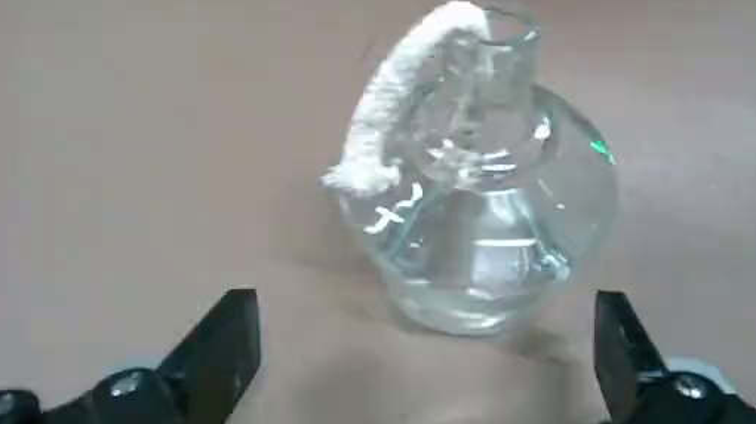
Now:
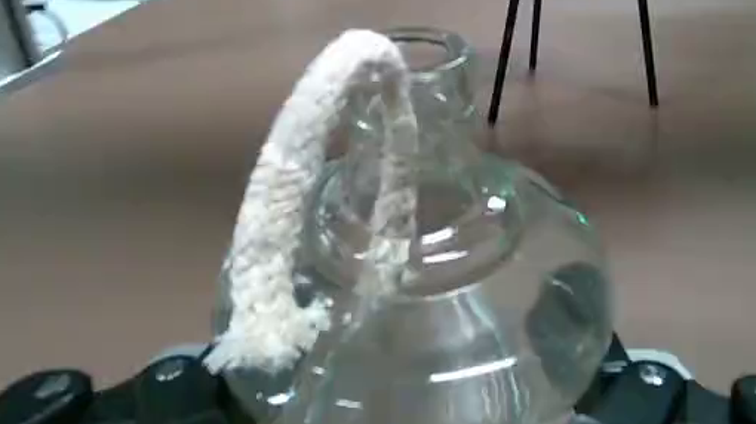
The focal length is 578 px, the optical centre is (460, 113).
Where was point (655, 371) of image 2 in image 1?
on the gripper
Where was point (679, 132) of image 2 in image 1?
out of view
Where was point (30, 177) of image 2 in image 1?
out of view
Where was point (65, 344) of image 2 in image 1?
out of view
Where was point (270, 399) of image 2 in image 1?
moved
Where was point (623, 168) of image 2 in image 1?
out of view
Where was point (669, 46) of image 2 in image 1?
out of view
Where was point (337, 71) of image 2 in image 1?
moved
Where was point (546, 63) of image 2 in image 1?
out of view
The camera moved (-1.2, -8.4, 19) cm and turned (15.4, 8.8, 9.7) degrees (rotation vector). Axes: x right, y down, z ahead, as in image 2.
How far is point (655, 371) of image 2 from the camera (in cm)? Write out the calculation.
Match in image 1: it moves with the camera, so can't triangulate
Depth: about 9.9 cm
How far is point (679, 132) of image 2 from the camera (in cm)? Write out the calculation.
Match in image 1: out of view, so can't triangulate
Depth: about 35.6 cm
